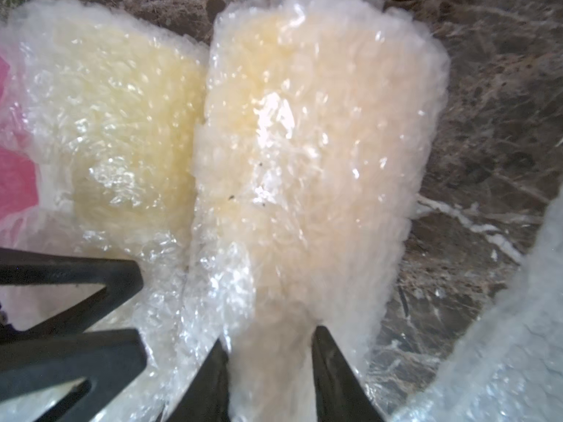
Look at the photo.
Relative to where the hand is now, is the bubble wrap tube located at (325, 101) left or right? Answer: Right
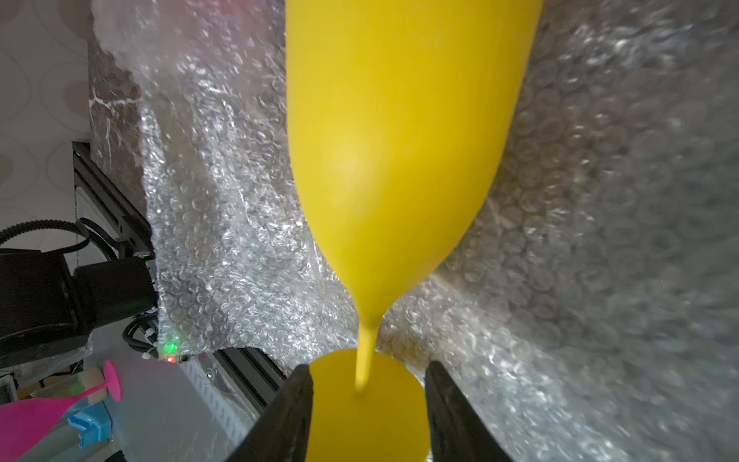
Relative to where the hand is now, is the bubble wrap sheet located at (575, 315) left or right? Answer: Right
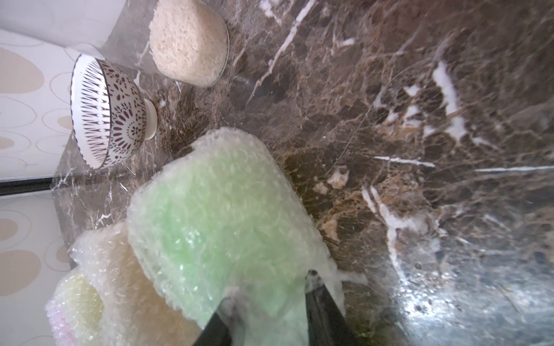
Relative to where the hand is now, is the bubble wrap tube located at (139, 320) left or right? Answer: Left
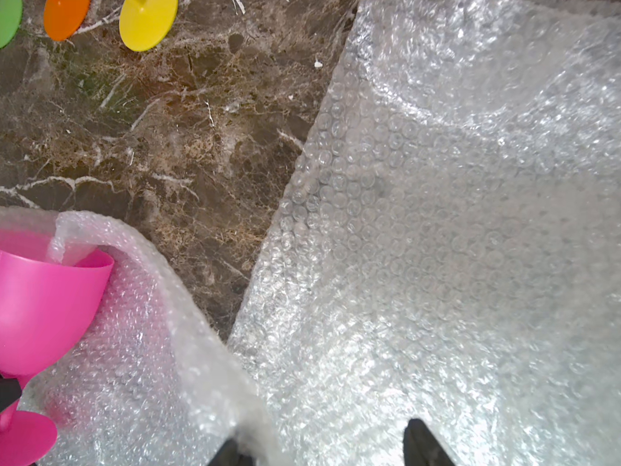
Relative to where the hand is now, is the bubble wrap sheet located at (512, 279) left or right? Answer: Right
